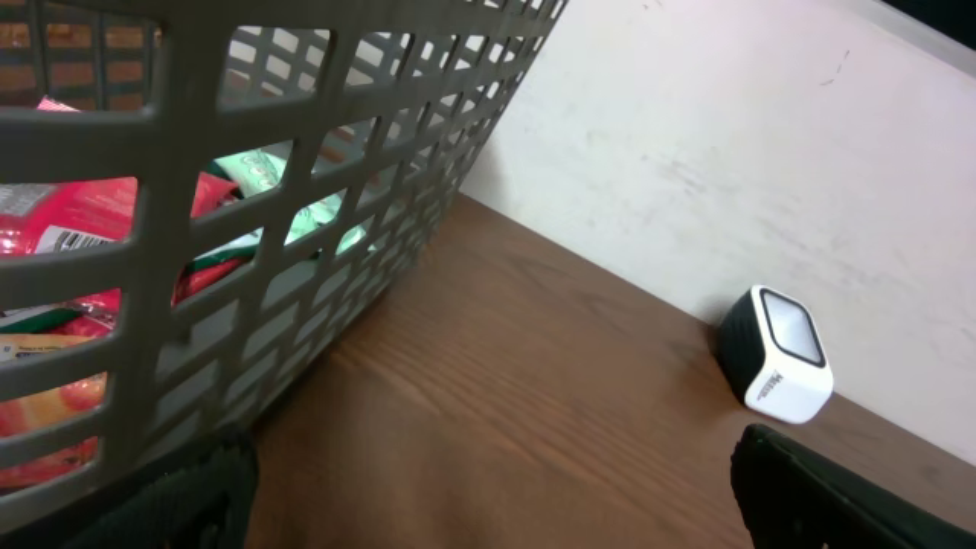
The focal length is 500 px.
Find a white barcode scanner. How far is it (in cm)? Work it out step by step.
Pixel: (770, 357)
Opposite edges: (747, 291), (795, 423)
Apparent size = √((795 − 747)² + (423 − 291)²) = 140 px
True size ≈ 14.1 cm
Distance = focal length × true size ÷ apparent size = 500 × 14.1 ÷ 140 = 50.4 cm
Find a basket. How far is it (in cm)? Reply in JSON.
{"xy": [388, 98], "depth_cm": 13.5}
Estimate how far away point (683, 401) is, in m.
0.459
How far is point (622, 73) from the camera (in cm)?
52.6
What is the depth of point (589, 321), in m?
0.504
